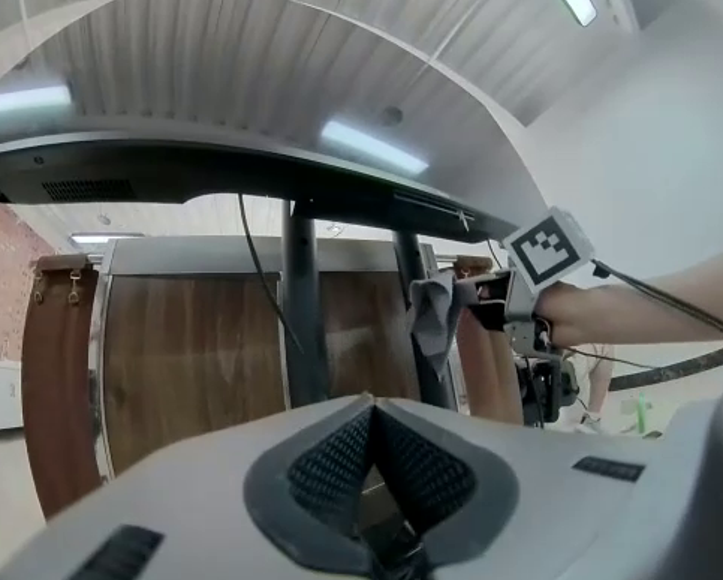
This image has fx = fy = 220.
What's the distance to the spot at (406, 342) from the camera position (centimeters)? 50.3 cm, roughly.
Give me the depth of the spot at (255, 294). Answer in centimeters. Around 42.6 cm.
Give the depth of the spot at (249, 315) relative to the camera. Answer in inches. It's roughly 16.1 in from the lens.
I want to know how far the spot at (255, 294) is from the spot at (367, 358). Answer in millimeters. Somewhere around 262 mm.
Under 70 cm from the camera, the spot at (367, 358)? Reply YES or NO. YES
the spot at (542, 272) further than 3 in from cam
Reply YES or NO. YES
